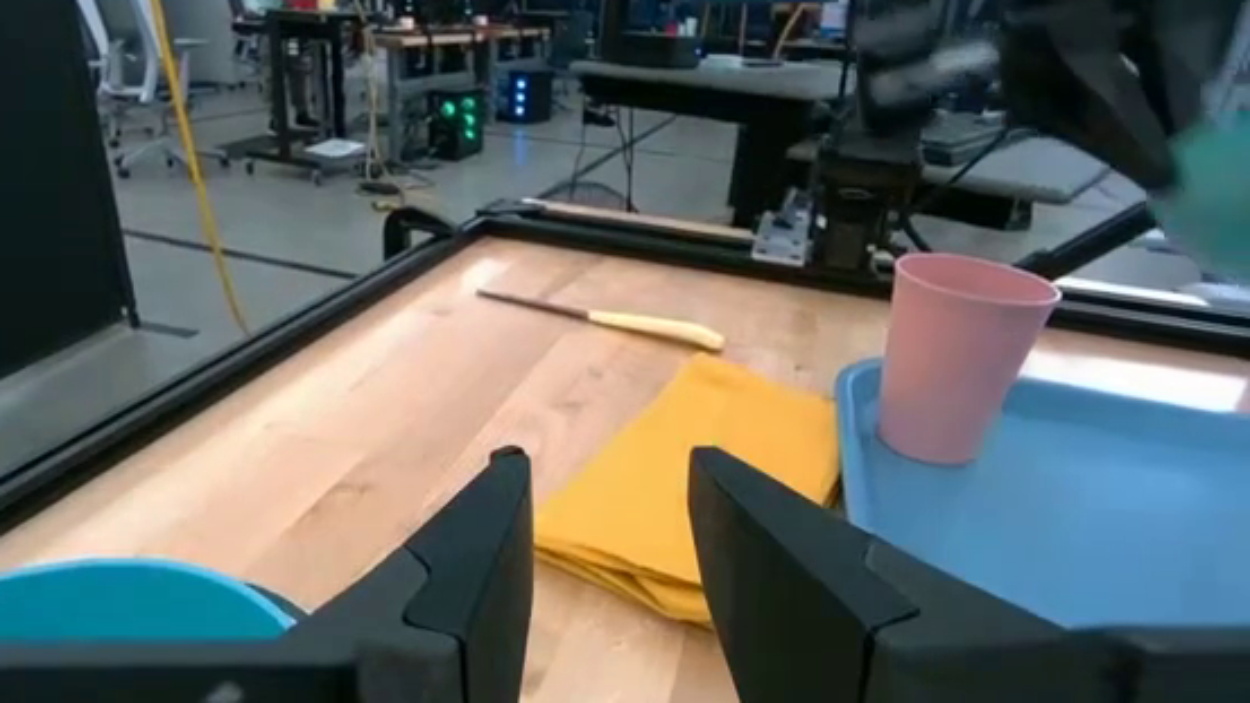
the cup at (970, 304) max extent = 120 mm.
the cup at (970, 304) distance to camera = 374 mm.
